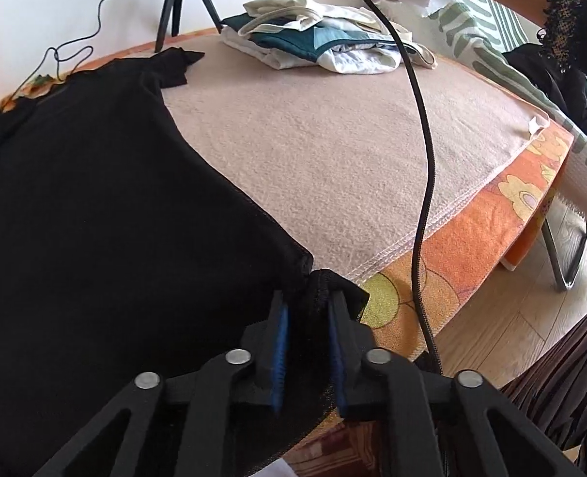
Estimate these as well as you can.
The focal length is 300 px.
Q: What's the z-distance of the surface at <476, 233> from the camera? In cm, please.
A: 16.7
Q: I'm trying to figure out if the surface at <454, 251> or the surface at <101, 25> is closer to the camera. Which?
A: surface at <454, 251>
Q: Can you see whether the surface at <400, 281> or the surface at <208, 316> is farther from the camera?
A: surface at <400, 281>
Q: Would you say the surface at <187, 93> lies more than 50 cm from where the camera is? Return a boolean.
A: False
